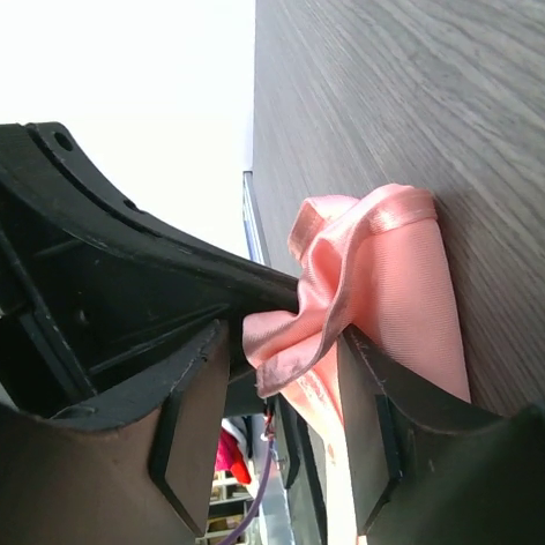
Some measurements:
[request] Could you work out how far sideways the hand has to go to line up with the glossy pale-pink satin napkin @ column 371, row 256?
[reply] Approximately 2.5 cm right.
